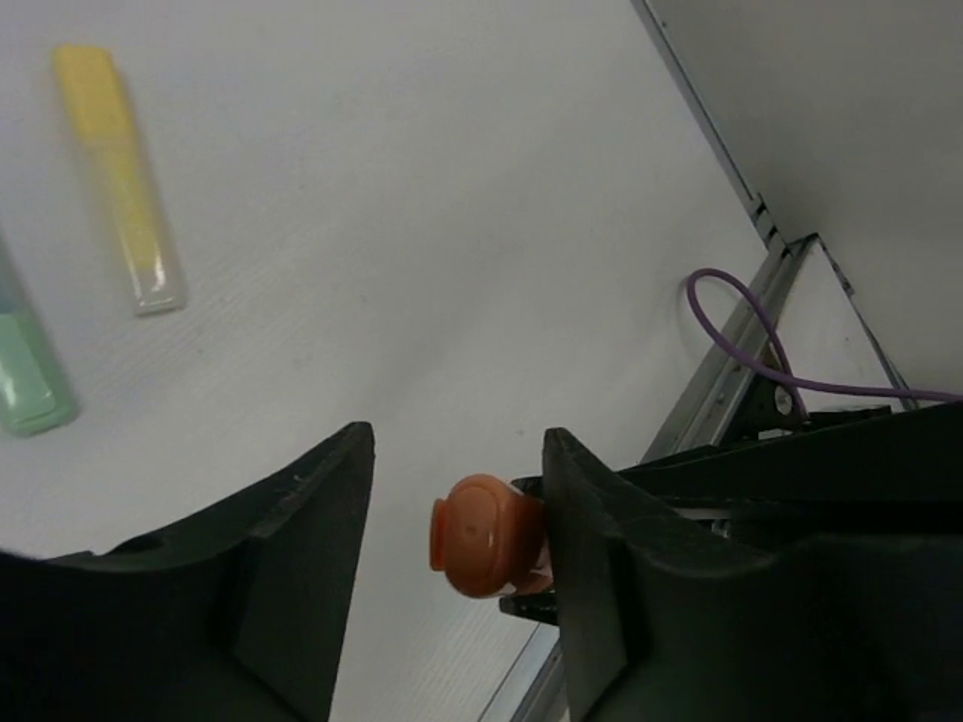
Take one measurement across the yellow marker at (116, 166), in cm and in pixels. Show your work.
Real size: about 11.5 cm
Endpoints: (79, 45), (160, 309)
Size in the image = sqrt((160 - 79)^2 + (309 - 45)^2) = 276 px
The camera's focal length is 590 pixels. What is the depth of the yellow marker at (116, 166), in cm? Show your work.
Distance = focal length * real size / size in the image = 590 * 11.5 / 276 = 24.6 cm
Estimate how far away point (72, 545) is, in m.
0.234
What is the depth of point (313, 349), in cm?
30.5
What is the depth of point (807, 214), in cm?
67.7
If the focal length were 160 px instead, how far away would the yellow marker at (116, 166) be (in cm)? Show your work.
Distance = focal length * real size / size in the image = 160 * 11.5 / 276 = 6.7 cm
